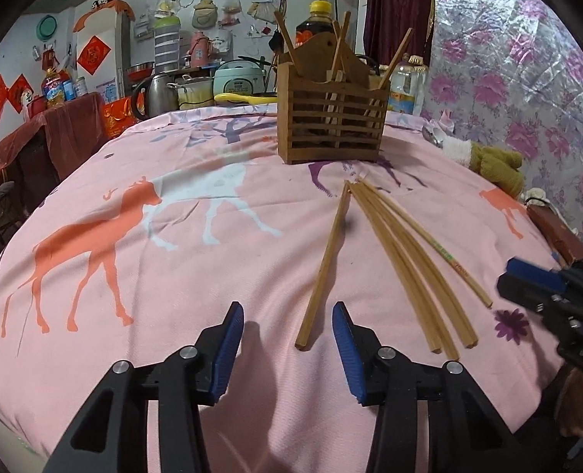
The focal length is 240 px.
(1) Can you tell how far the slatted wooden utensil holder seen at x=334, y=133 is from the camera, in metres? Answer in JSON.
Solution: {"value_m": 0.293}
(2) Could you tell me how far apart the single chopstick seen at x=322, y=263 and the slatted wooden utensil holder seen at x=334, y=133 really are, in metres? Answer in JSON.
Solution: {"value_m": 0.206}
(3) Tell me by how much pixel x=128, y=170 is farther from the camera than the single chopstick seen at x=322, y=263. Measure in metres. Answer in JSON.
Solution: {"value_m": 0.124}
(4) the depth at pixel x=449, y=337, in metres? Answer in JSON.
Solution: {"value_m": 0.118}
(5) Give the 3D distance separating pixel x=425, y=318 and pixel x=128, y=170. Measure in metres. Answer in JSON.
Solution: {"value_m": 0.403}
